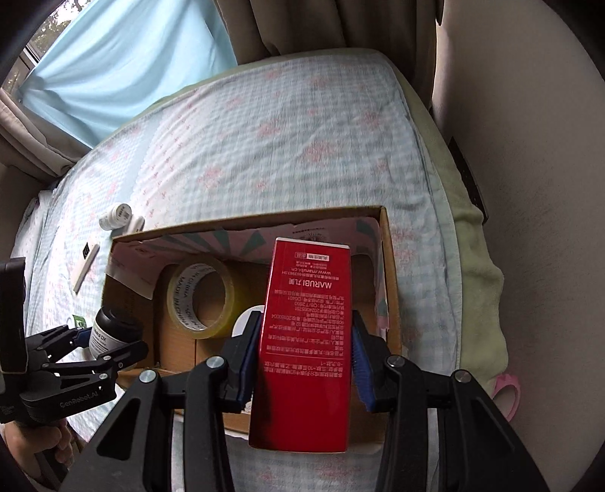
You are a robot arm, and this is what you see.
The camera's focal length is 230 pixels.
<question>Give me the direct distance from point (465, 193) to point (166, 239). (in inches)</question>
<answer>13.4</answer>
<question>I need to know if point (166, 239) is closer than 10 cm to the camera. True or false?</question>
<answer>false</answer>
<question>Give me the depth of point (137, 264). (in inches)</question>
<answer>8.8</answer>
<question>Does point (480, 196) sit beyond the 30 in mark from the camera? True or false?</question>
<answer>false</answer>
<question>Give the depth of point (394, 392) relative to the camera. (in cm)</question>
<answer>6.5</answer>
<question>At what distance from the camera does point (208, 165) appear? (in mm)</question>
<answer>301</answer>
